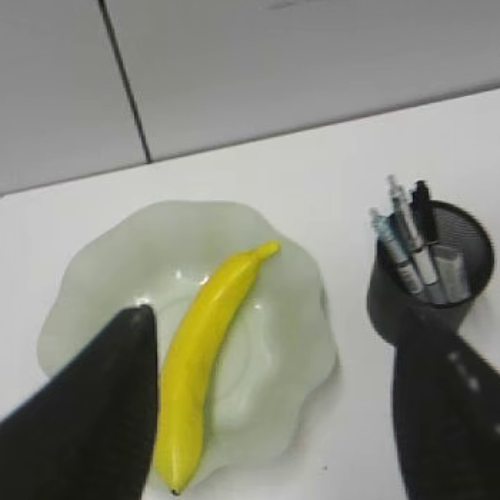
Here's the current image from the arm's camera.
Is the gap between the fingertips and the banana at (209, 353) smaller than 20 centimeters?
nope
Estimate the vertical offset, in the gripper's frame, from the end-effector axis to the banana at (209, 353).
down by 24.0 centimeters
